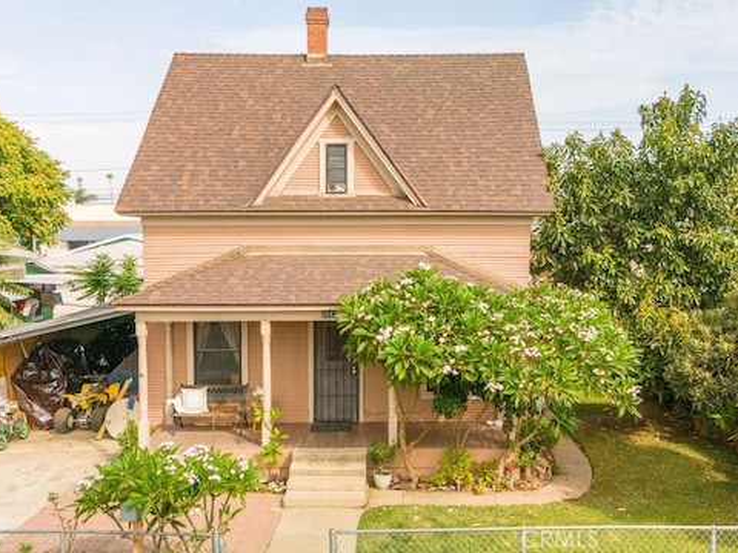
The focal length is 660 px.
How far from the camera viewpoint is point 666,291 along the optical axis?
637 inches

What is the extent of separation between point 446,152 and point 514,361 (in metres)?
7.72

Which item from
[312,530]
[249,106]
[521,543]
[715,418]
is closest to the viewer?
[521,543]

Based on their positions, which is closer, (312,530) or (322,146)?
(312,530)

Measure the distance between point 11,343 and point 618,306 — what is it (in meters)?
15.8

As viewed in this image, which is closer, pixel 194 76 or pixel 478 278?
pixel 478 278

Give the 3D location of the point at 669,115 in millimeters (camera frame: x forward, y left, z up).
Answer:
(16779, -7808, 4174)

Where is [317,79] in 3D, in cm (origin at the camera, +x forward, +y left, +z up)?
(1974, 153, 592)

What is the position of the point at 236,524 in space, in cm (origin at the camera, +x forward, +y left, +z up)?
(1175, 235, -441)

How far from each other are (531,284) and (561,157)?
137 inches

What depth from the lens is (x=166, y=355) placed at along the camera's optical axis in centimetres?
1656

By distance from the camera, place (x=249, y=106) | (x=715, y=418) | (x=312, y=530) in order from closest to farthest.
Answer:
(x=312, y=530)
(x=715, y=418)
(x=249, y=106)

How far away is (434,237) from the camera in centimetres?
1678

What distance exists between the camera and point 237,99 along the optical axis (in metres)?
19.2

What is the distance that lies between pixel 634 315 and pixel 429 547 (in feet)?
28.9

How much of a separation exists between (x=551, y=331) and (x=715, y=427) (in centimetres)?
749

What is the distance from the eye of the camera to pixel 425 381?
1193 centimetres

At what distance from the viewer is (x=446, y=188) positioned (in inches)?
665

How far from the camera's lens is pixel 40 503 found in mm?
12864

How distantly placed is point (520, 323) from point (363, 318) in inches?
117

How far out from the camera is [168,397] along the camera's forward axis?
652 inches

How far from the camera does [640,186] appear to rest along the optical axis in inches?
659

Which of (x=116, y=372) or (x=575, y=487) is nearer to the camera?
(x=575, y=487)
